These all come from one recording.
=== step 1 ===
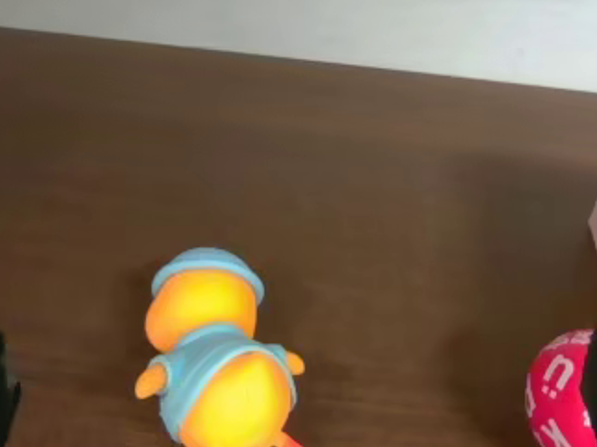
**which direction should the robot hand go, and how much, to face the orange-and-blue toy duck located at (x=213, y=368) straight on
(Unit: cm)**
3.7 cm to the left and 11.7 cm down

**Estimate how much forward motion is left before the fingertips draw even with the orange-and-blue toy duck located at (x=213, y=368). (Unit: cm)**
approximately 10.8 cm

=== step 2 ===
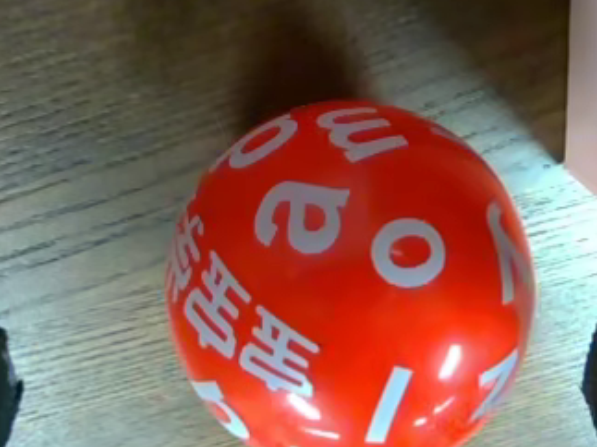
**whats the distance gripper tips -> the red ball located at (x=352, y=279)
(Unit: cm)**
approximately 2.4 cm

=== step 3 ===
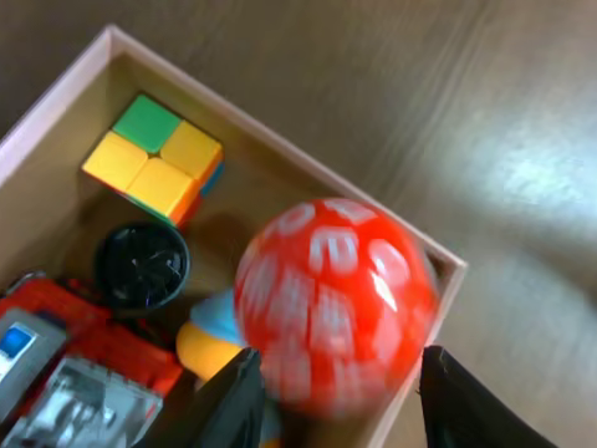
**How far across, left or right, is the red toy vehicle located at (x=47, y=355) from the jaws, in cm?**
12.4 cm to the left

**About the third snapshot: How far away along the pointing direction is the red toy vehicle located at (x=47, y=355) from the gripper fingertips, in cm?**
approximately 5.5 cm

